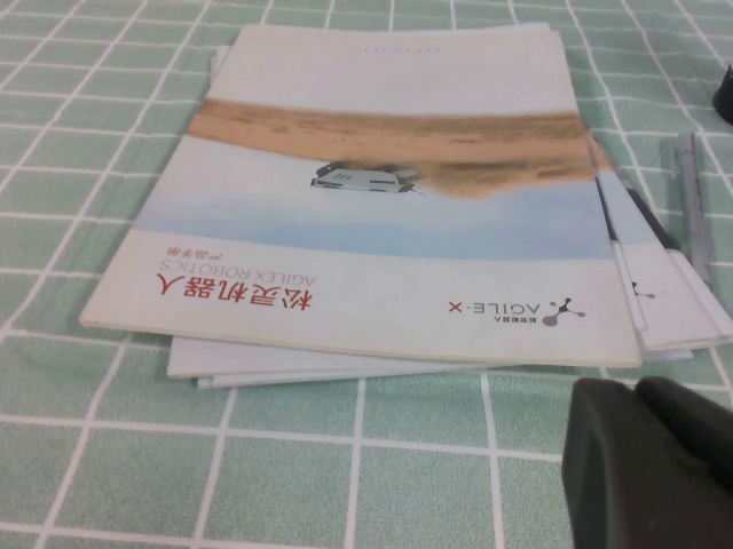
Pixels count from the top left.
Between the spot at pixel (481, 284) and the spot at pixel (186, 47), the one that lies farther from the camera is the spot at pixel (186, 47).
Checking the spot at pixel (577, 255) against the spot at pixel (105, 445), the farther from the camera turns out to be the spot at pixel (577, 255).
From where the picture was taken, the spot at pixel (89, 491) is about 25.2 cm away.
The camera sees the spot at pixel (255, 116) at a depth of 43.4 cm.
